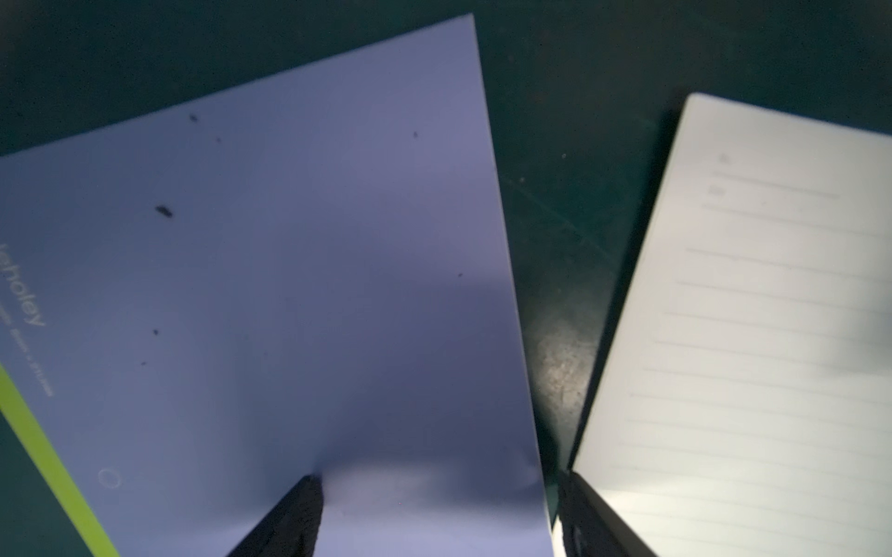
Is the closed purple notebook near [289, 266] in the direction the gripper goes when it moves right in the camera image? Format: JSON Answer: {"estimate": "no"}
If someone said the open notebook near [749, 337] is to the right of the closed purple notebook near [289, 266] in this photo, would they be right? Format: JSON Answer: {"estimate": "yes"}
